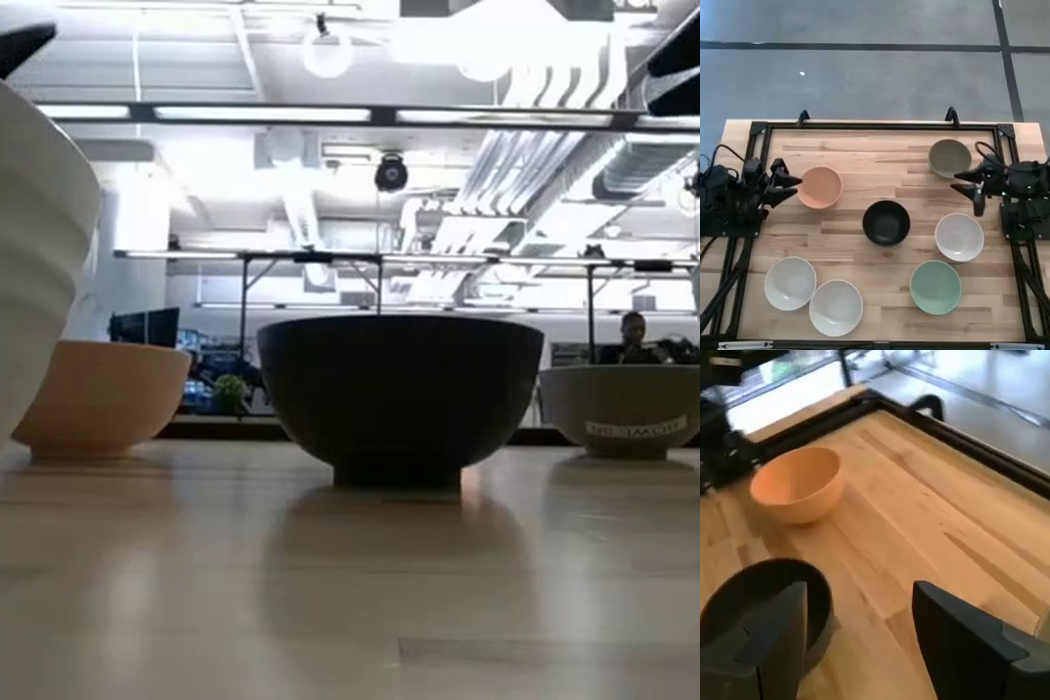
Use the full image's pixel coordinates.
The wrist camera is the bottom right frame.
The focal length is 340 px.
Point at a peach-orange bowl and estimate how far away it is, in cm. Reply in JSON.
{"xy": [797, 483], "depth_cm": 59.2}
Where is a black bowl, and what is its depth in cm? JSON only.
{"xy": [751, 585], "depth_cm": 41.5}
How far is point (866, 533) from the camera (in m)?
0.50
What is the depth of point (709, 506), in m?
0.67
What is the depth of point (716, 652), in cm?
6.3
